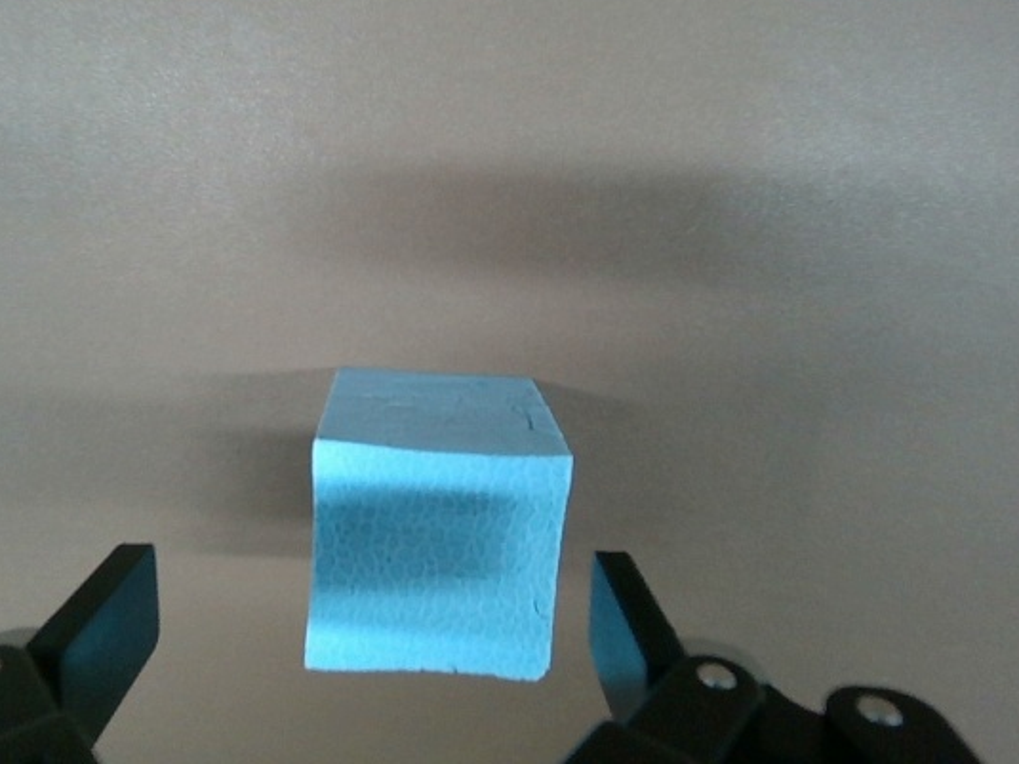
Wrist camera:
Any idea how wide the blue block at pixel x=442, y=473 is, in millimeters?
56 mm

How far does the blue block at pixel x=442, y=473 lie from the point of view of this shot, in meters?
0.17 m

